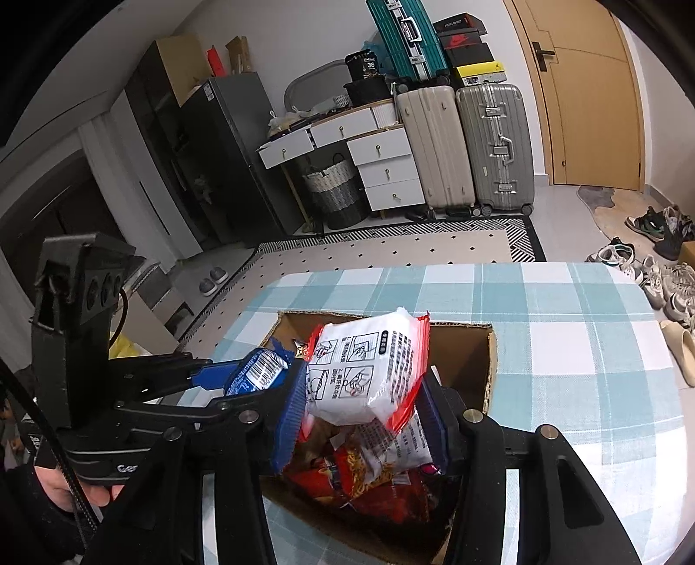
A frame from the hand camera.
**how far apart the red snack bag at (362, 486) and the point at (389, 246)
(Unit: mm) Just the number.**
1375

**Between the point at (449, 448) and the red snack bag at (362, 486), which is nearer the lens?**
point at (449, 448)

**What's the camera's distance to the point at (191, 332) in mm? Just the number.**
1470

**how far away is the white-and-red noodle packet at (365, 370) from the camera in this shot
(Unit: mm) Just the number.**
104

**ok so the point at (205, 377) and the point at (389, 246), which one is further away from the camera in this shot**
point at (389, 246)

